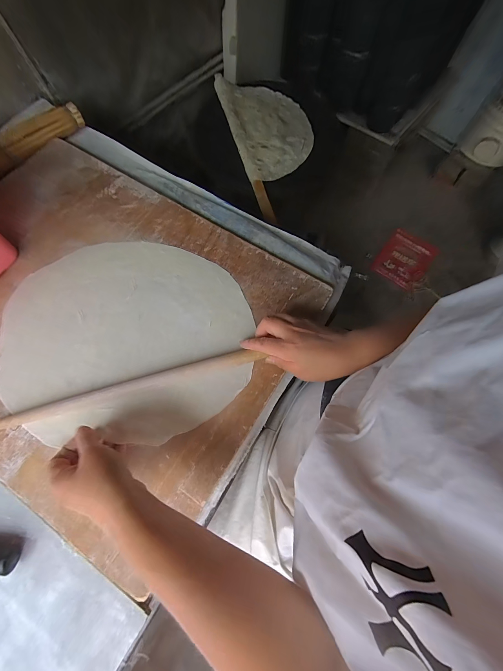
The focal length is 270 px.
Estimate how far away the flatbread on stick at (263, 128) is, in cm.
69.9
